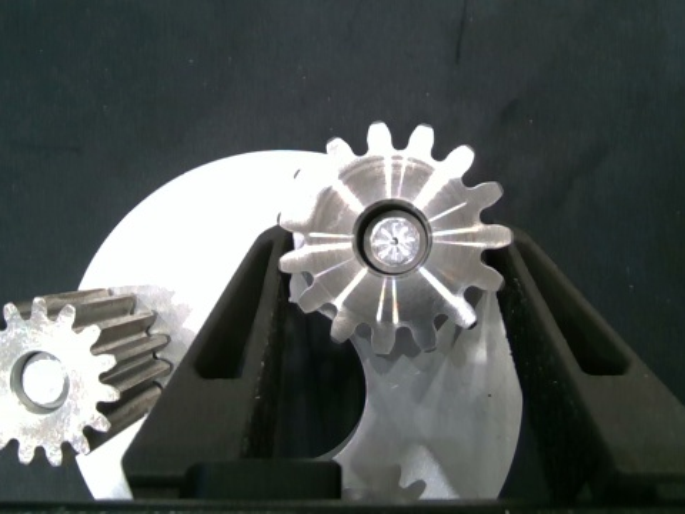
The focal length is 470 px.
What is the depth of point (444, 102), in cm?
13.5
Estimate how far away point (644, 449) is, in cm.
6.5
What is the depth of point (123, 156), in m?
0.146
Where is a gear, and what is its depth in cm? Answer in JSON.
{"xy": [394, 234], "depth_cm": 9.7}
